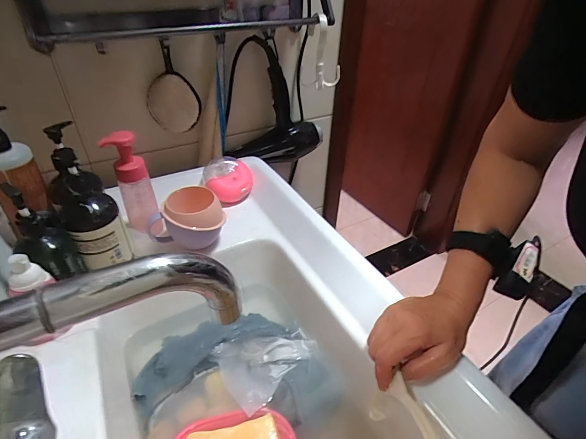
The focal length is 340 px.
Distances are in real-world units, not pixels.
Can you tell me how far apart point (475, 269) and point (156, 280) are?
364mm

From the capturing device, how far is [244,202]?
2.272ft

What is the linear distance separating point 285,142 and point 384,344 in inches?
21.84

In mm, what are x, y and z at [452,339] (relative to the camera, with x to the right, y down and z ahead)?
(172, 130, 369)

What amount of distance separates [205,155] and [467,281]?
2.024ft

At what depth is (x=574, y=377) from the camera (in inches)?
18.37

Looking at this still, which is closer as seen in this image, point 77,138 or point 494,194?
point 494,194

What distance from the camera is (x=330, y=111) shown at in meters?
0.916

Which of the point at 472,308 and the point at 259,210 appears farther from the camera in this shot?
the point at 259,210

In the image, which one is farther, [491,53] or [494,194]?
[491,53]

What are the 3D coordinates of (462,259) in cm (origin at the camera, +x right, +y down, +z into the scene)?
(20.6, 4.8, 41.4)

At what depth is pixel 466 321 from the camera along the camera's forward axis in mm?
389

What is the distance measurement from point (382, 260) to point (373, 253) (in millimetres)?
70

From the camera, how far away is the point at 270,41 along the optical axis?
0.706m

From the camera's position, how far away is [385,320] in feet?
1.336

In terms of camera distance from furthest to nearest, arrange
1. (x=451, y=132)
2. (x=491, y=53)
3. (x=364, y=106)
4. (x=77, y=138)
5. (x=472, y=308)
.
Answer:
(x=364, y=106)
(x=451, y=132)
(x=491, y=53)
(x=77, y=138)
(x=472, y=308)

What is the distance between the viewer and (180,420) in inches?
17.98

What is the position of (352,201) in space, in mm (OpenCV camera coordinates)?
(351, -107, 2027)

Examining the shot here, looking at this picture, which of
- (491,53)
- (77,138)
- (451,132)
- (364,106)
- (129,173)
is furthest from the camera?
(364,106)

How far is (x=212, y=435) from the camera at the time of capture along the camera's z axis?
1.399ft

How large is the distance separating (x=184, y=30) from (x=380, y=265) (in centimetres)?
140.0

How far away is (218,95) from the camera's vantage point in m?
0.700

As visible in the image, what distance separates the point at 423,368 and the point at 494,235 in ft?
0.572
